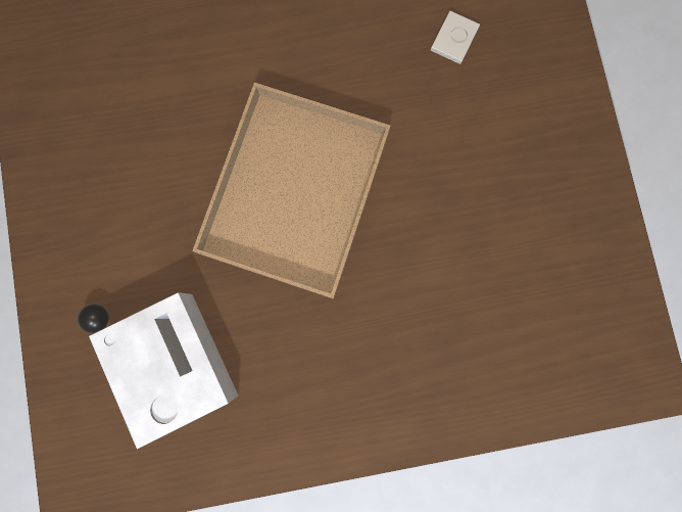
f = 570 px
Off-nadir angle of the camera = 6°
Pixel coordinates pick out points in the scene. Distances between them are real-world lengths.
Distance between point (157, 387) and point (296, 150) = 37 centimetres
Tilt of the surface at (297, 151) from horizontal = 0°
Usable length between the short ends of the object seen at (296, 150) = 24 centimetres
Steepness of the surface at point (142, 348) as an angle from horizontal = 0°
